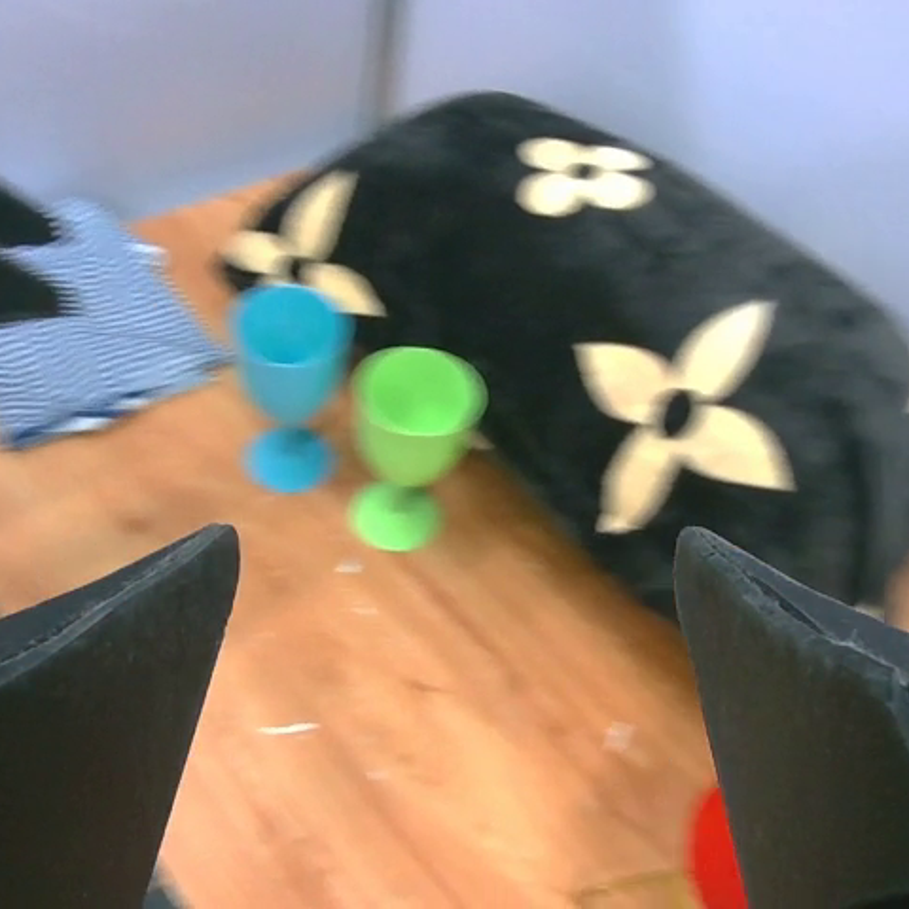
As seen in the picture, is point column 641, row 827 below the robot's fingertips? yes
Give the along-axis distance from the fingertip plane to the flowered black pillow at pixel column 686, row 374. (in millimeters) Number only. 284
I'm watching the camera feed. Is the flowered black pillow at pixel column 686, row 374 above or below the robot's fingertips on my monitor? above
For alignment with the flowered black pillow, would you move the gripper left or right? right
